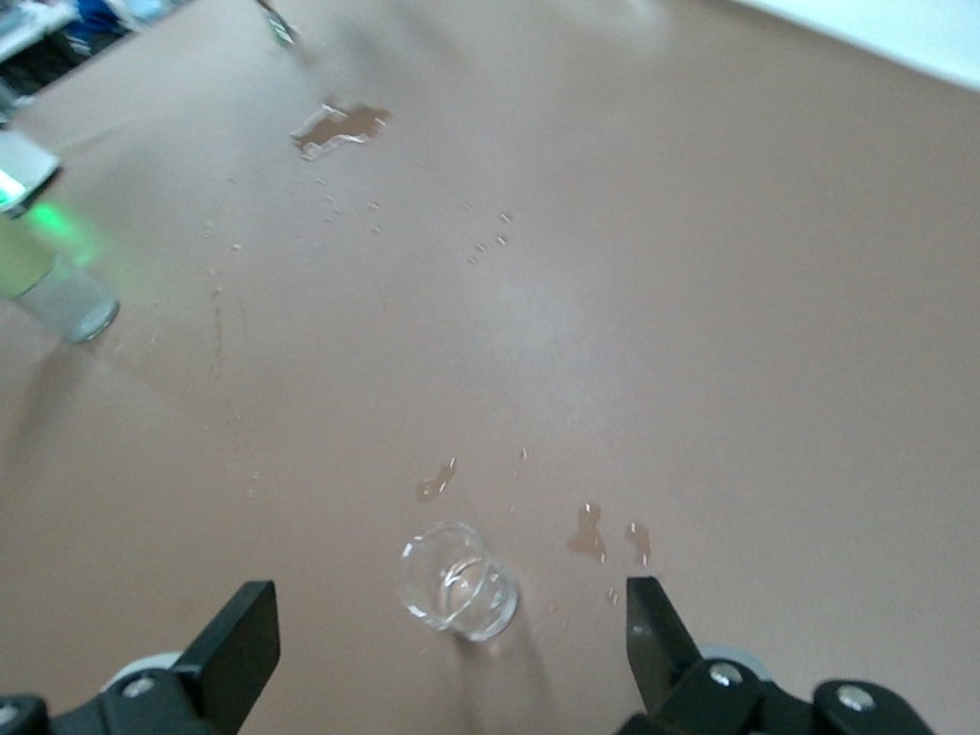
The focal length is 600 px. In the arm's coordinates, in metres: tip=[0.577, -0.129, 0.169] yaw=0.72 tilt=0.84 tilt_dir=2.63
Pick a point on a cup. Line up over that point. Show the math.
Cup: at (457, 588)
Spot straight below the gripper: (596, 691)
Error right in the image: about -0.078 m
Error up in the image: about 0.061 m
Image right, in the arm's axes = (cos(yaw), sin(yaw)) = (cos(0.72), sin(0.72)) = (0.752, 0.659)
Image up, in the arm's axes = (-sin(yaw), cos(yaw)) = (-0.659, 0.752)
Move = error right * image right + error up * image up = -0.078 * (0.752, 0.659) + 0.061 * (-0.659, 0.752) = (-0.099, -0.006) m
New position = tip + move = (0.577, -0.129) + (-0.099, -0.006) = (0.478, -0.135) m
Distance to move = sqrt((-0.099)^2 + (-0.006)^2) = 0.099 m
Lined up to begin with (within 0.02 m)? 0.099 >= 0.02, so no
